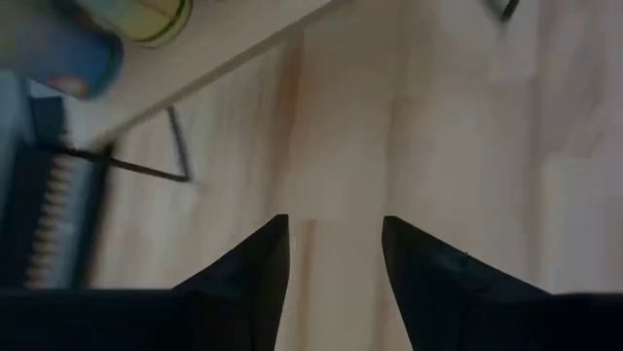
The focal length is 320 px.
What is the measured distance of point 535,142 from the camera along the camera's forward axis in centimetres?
28.5

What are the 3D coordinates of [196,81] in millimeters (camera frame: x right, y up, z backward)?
(-89, 74, -238)

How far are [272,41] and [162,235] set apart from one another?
11.94 inches

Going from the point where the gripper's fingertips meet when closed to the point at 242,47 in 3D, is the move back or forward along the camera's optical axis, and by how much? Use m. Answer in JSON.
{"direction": "forward", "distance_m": 0.118}

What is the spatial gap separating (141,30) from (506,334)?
0.917ft

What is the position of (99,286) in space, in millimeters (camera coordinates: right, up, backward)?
(-295, -148, -430)

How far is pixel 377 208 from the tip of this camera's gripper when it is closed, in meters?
0.221

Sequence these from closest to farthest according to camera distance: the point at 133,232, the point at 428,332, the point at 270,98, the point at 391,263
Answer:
the point at 428,332 < the point at 391,263 < the point at 270,98 < the point at 133,232

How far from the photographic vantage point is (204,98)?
1.380 feet

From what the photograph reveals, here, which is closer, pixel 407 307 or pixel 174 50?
pixel 407 307

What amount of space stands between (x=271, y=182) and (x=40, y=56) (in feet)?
0.739

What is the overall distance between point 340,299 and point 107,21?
310mm

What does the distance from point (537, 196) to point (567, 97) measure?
9.4 centimetres

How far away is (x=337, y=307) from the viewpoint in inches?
12.69

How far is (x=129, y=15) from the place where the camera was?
218mm

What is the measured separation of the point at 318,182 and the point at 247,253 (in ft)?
0.901

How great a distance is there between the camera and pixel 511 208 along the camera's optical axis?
284 millimetres

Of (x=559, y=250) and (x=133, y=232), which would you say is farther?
(x=133, y=232)

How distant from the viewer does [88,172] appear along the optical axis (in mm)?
445

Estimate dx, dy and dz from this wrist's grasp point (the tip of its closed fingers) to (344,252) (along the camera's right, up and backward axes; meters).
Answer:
(0.022, -0.057, -0.219)

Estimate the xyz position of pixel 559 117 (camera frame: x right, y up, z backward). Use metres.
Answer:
(0.222, 0.055, -0.282)

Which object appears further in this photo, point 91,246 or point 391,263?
point 91,246

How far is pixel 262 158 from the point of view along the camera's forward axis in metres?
0.377

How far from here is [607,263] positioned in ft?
0.839

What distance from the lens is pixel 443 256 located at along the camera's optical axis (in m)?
0.075

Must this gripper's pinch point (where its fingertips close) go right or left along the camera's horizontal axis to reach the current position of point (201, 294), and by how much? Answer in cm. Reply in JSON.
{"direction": "left", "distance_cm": 2.4}

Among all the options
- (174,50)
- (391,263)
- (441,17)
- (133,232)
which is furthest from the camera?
(133,232)
